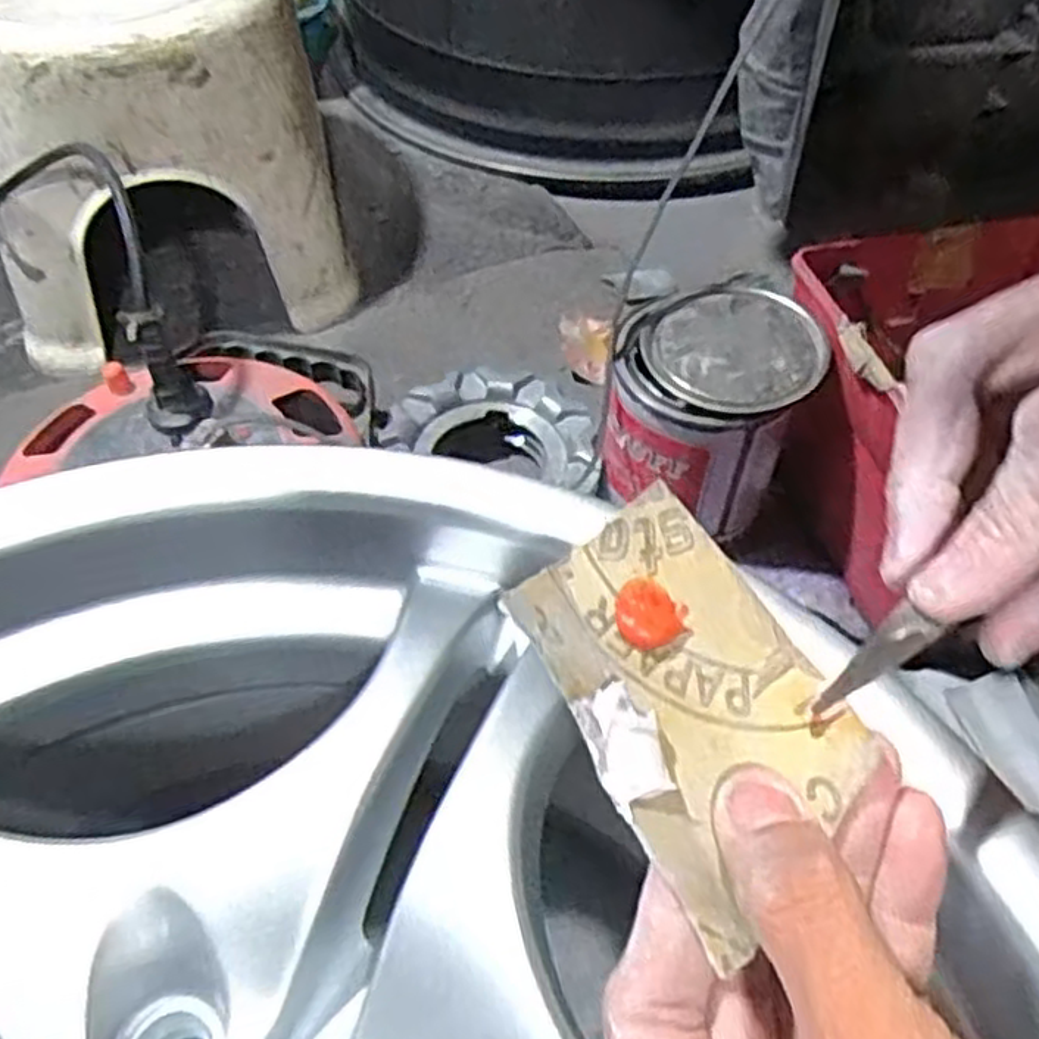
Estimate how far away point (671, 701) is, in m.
0.20
